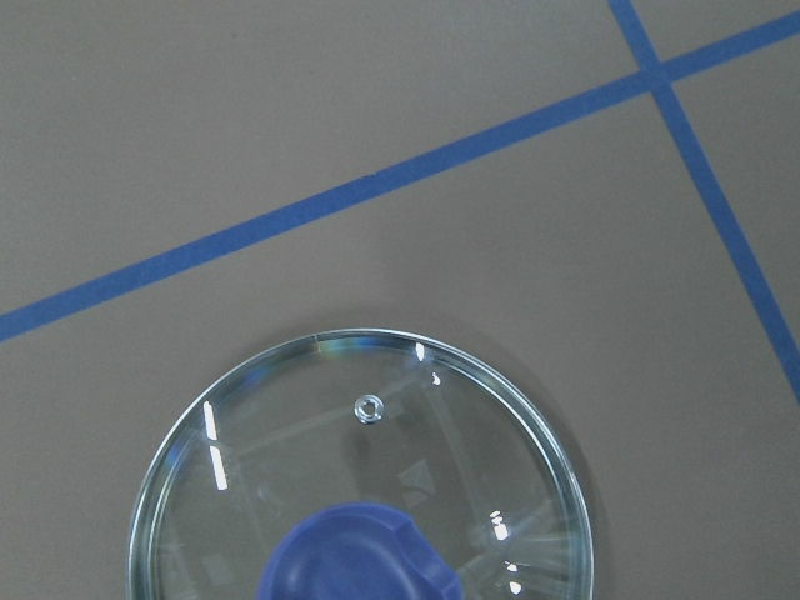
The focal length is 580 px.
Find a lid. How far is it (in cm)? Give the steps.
Pixel: (356, 463)
Opposite edges: (151, 465), (569, 465)
Apparent size = 569 − 151 = 418 px
Real size ≈ 16.8 cm
Depth = focal length × real size ÷ apparent size = 580 × 16.8 ÷ 418 = 23.3 cm
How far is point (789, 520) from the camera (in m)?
0.240
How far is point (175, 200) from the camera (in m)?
0.242
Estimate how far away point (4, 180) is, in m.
0.239
